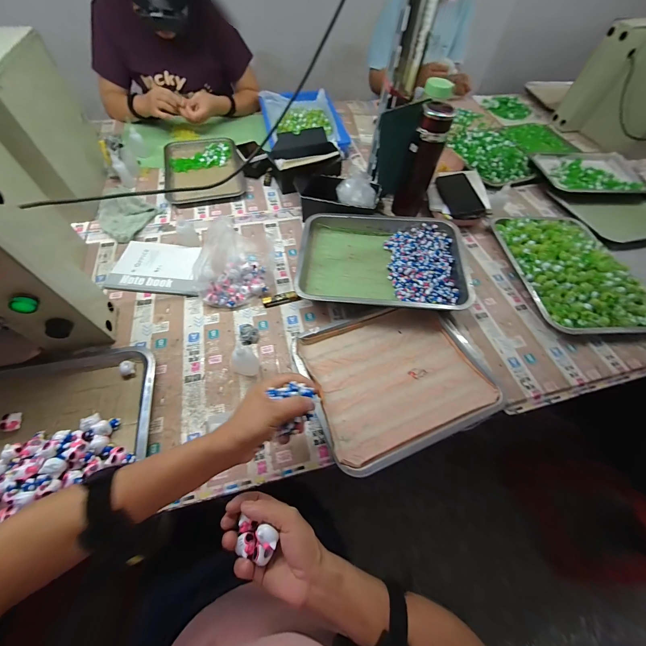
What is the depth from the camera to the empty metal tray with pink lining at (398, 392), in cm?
49.5
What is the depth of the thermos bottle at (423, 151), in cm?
63.1
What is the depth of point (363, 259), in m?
0.594
